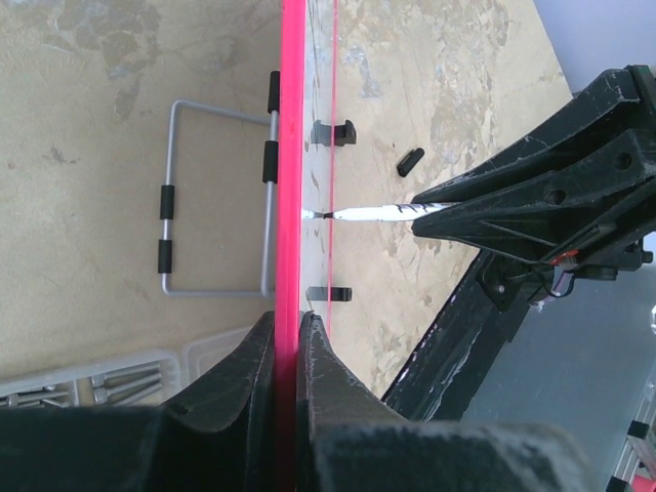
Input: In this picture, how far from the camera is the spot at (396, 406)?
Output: It's roughly 47.5cm from the lens.
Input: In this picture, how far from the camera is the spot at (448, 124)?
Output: It's roughly 53.3cm from the lens.
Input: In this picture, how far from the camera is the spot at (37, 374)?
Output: It's roughly 28.8cm from the lens.
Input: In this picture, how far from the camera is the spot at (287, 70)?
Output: It's roughly 11.1cm from the lens.
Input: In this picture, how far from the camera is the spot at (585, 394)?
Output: It's roughly 70.6cm from the lens.
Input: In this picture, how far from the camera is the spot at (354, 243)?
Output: It's roughly 44.8cm from the lens.
